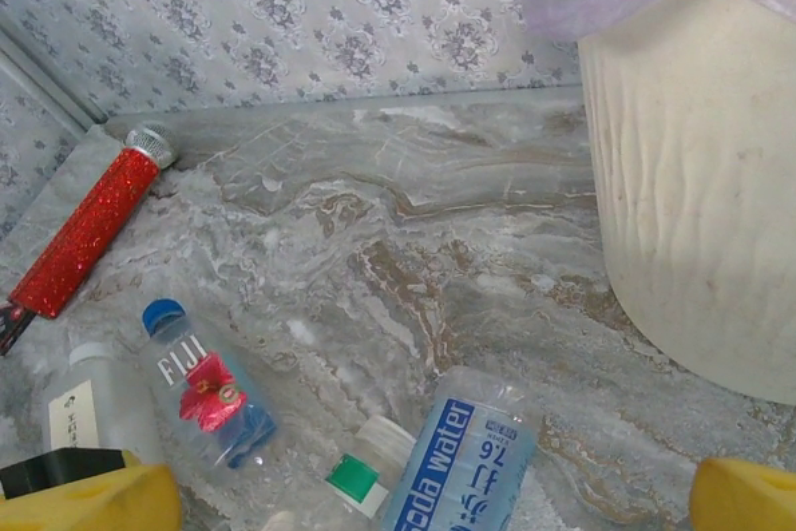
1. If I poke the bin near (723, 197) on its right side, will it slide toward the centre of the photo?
yes
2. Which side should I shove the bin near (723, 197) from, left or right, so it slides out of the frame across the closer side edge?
left
